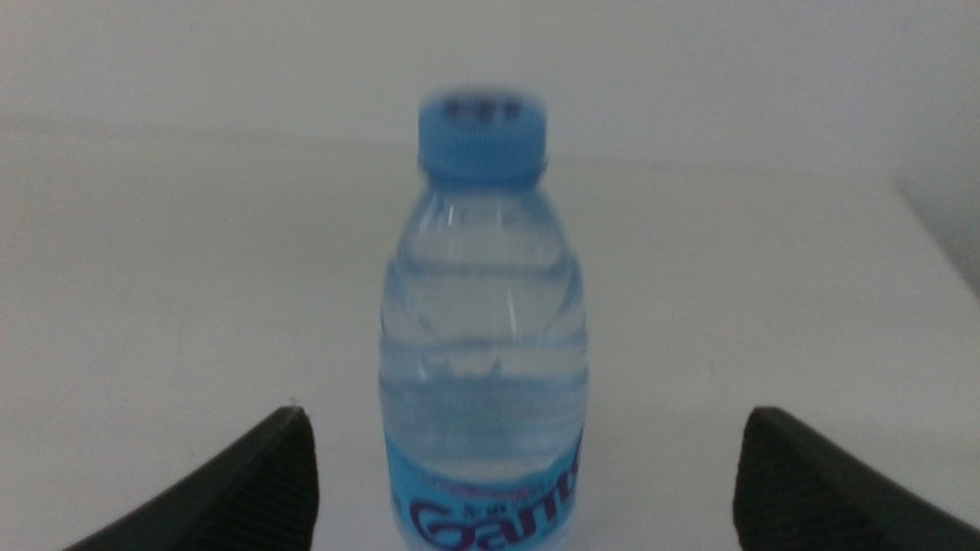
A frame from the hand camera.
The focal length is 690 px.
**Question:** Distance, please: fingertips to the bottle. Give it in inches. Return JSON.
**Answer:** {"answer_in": 2.8}

